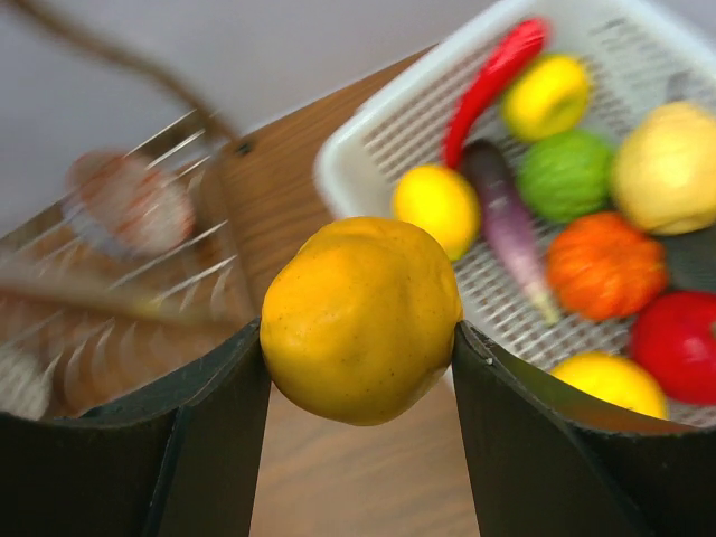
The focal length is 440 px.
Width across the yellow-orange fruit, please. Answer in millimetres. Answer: Around 58 millimeters, I'd say.
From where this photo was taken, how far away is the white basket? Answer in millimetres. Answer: It's about 359 millimeters away.
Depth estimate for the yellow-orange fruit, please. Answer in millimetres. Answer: 112 millimeters from the camera.
